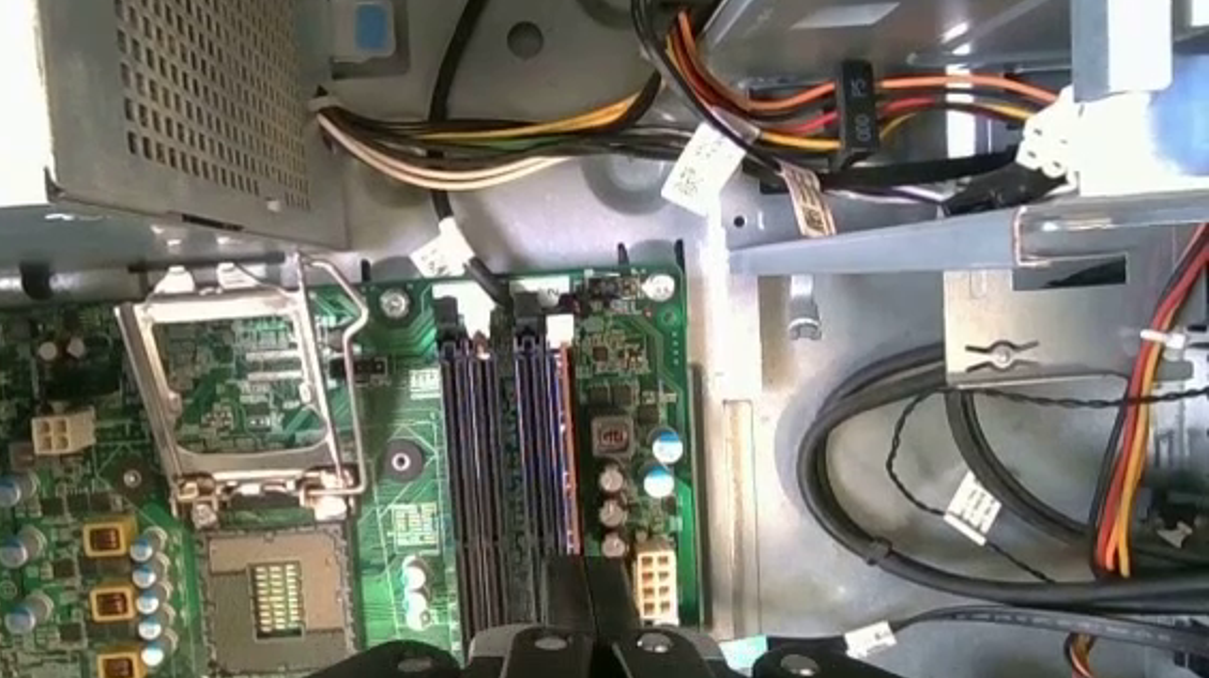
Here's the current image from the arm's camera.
The breadth of the processor socket at <281, 587> is about 39 mm.
Of the processor socket at <281, 587> and the ram at <568, 448>, the one in front from the camera's view is the ram.
Taking depth into account, the motherboard at <407, 353> and the ram at <568, 448> are 56 mm apart.
The camera depth at the motherboard at <407, 353> is 230 mm.
